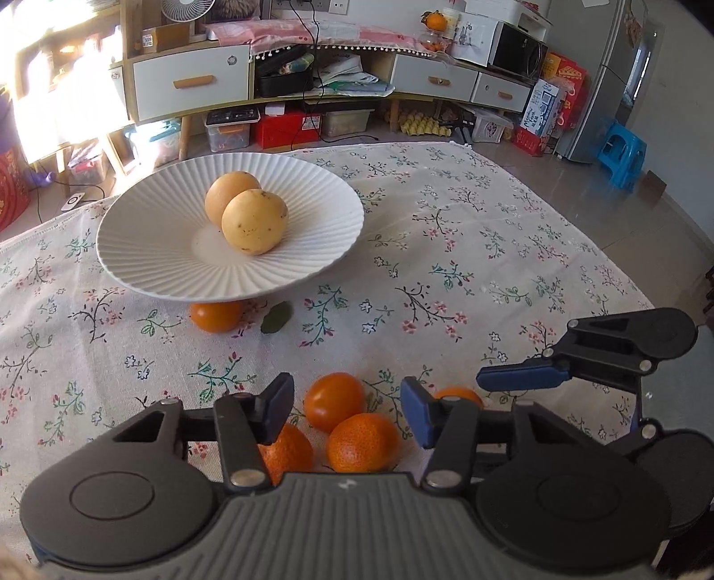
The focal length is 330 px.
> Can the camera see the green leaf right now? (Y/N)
Y
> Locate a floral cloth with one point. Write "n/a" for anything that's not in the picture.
column 469, row 250
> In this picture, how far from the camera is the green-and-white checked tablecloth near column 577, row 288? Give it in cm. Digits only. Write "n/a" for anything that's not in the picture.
n/a
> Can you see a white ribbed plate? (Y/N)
Y
